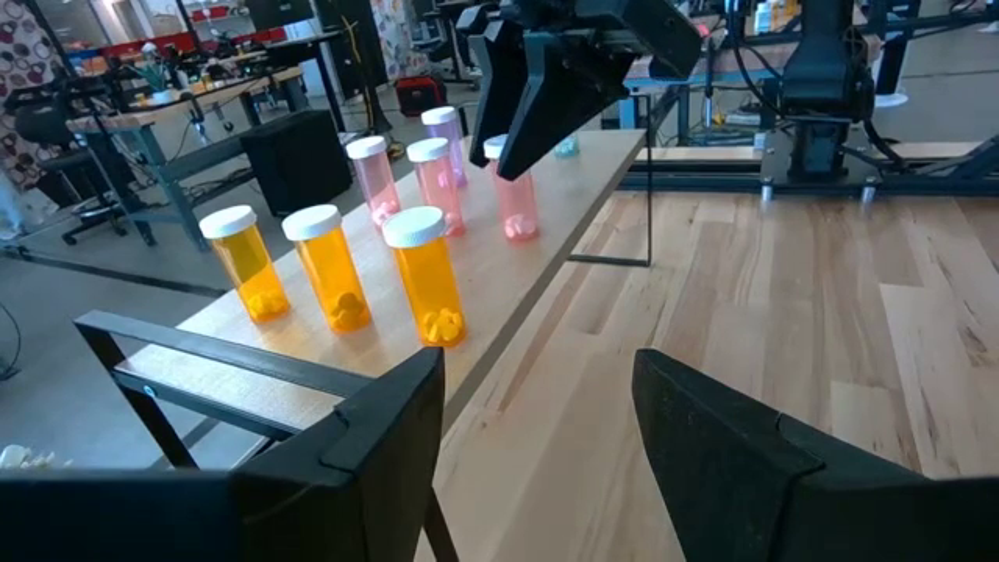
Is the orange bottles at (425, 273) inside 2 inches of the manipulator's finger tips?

no

